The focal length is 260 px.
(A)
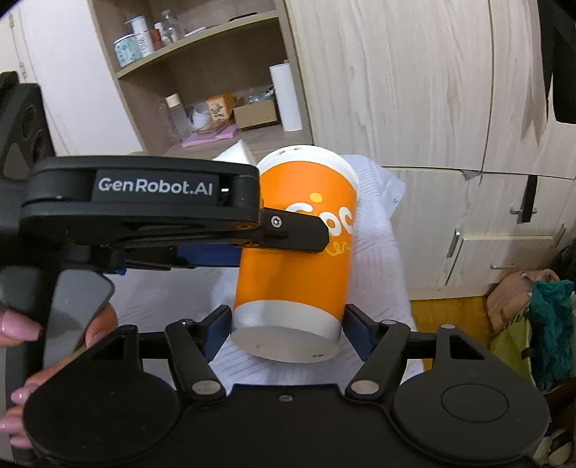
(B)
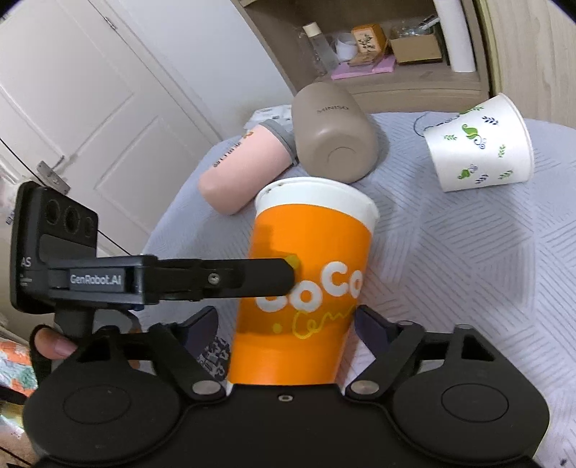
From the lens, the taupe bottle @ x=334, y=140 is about eight inches away.
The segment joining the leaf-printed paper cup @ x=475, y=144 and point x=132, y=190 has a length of fifty-three inches.
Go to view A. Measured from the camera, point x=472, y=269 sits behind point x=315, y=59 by twelve inches.
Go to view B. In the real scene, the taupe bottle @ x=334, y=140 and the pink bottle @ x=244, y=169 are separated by four inches, point to point.
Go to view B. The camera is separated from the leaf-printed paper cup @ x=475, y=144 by six inches.
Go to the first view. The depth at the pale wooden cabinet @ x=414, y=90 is sixteen inches.
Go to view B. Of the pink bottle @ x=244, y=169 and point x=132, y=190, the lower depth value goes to the pink bottle @ x=244, y=169.
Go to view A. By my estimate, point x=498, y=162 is seventeen inches from the camera.
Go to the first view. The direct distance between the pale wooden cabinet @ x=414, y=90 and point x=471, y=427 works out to twenty-one inches.
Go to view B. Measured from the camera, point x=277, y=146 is eleven inches away.
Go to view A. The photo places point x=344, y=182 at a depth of six inches.
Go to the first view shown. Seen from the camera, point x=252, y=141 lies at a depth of twenty-six inches.
